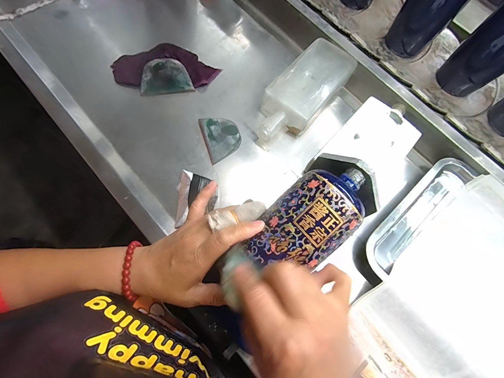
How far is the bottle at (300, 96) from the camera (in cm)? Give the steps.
Opposite edges: (340, 48), (259, 139)
Physical size ≈ 21.4 cm
Size in pixels = √((340 - 259)² + (139 - 48)²) = 122 px
Focal length ≈ 250 px
Depth = focal length × physical size / size in pixels = 250 × 21.4 / 122 = 43.9 cm
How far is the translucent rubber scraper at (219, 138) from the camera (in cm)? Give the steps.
Opposite edges: (199, 118), (214, 164)
Physical size ≈ 8.1 cm
Size in pixels = √((214 - 199)² + (164 - 118)²) = 48 px
Depth = focal length × physical size / size in pixels = 250 × 8.1 / 48 = 42.2 cm
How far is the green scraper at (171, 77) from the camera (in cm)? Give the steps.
Opposite edges: (140, 89), (195, 89)
Physical size ≈ 9.5 cm
Size in pixels = 195 - 140 = 55 px
Depth = focal length × physical size / size in pixels = 250 × 9.5 / 55 = 43.2 cm
